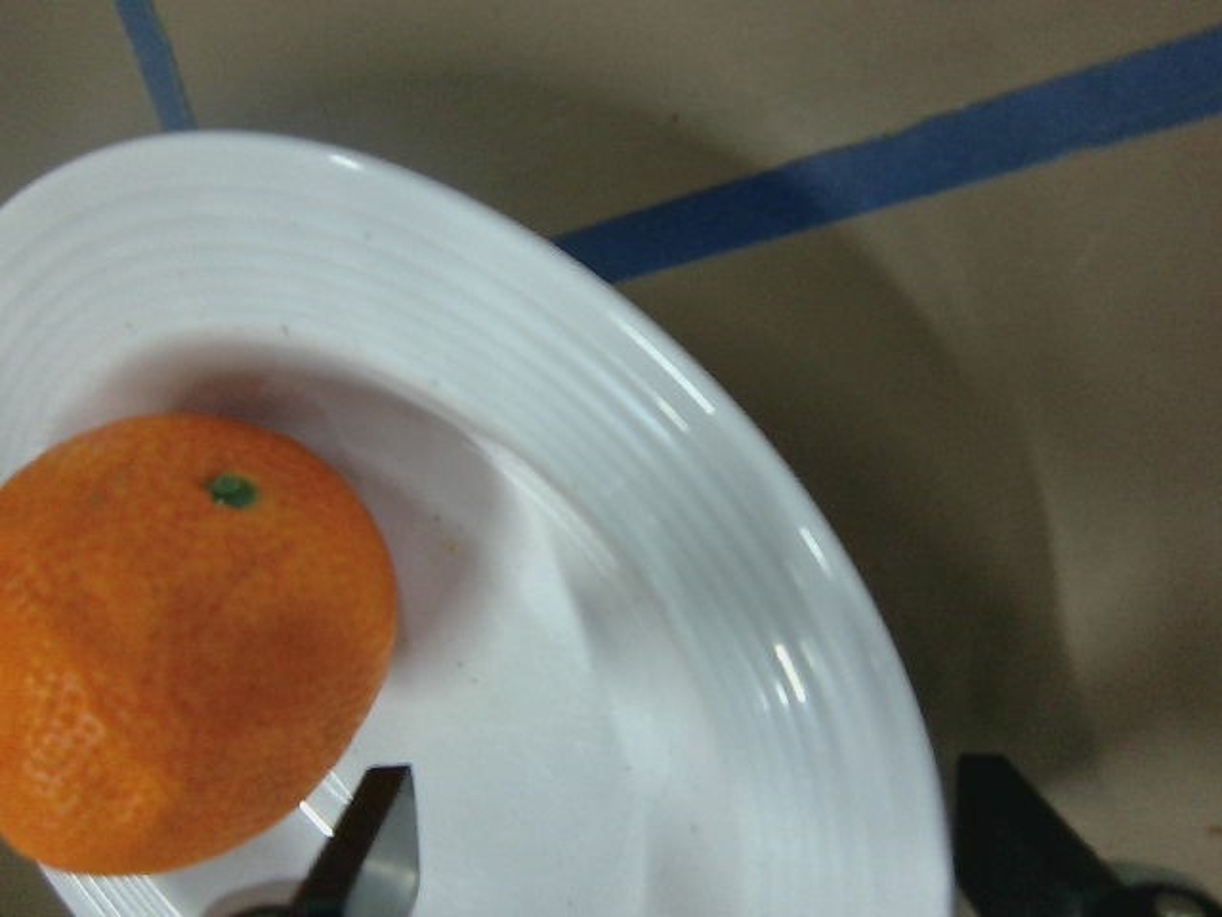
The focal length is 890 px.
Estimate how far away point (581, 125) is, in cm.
13.8
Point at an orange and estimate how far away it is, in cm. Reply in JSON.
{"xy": [180, 639], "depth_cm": 12.3}
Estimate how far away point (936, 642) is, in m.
0.141
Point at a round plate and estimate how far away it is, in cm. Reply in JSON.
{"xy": [631, 419], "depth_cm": 11.7}
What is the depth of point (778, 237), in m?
0.132
